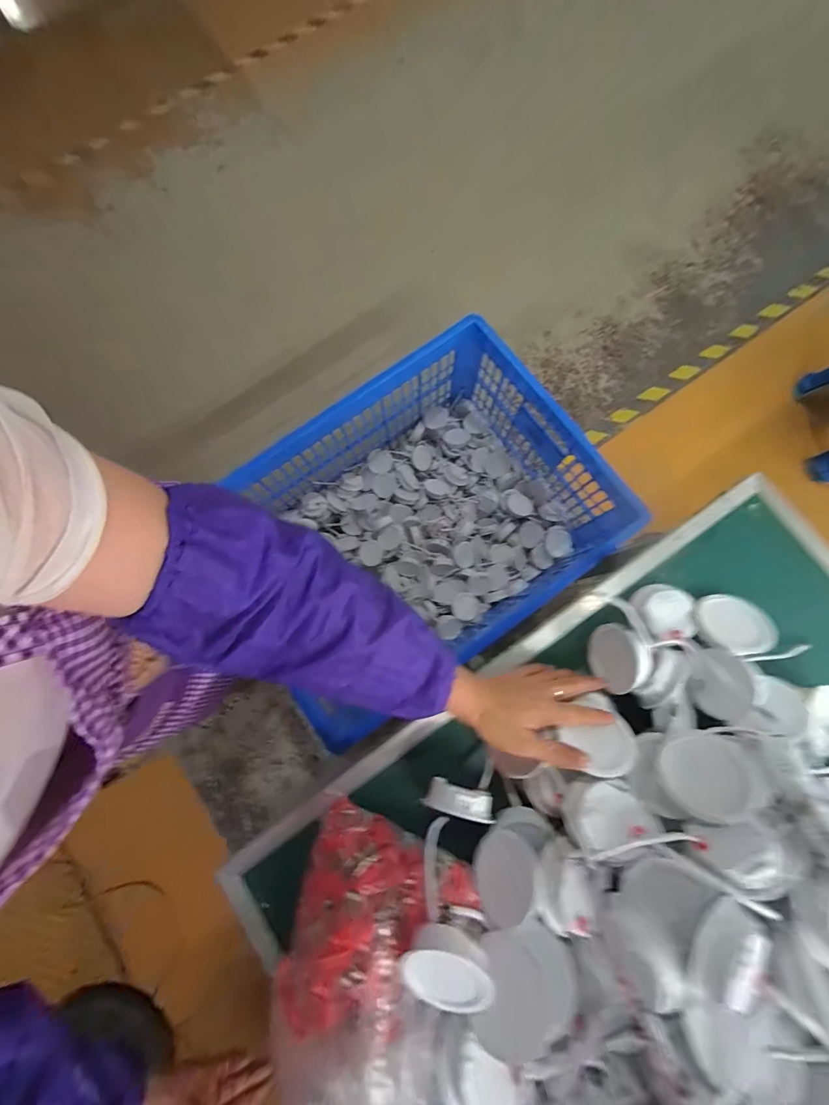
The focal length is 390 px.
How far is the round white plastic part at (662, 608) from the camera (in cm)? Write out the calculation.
Edge pixels: (628, 602), (695, 602)
Real span ≈ 7.7 cm
Span in the image = 695 - 628 = 67 px
Distance = focal length × real span / span in the image = 390 × 7.7 / 67 = 44.8 cm
